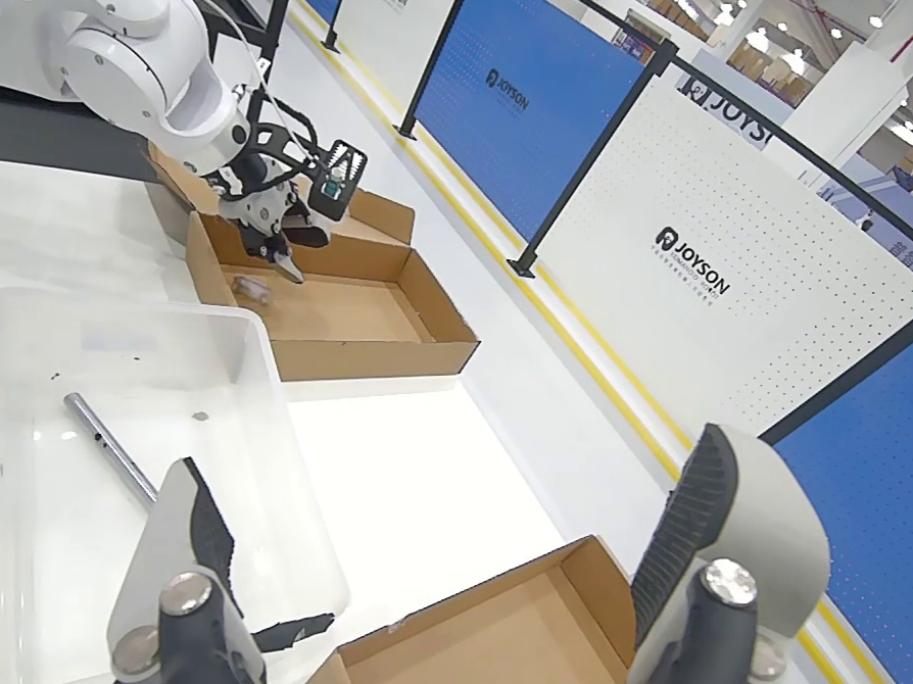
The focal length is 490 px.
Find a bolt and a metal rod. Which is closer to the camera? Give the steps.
Bolt: at (726, 577), depth ≈ 7.8 cm
Metal rod: at (663, 57), depth ≈ 192.0 cm
Compare the depths: 7.8 < 192.0
Closer: bolt
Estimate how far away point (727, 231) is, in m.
1.832
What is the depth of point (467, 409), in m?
0.658
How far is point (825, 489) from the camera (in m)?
1.687
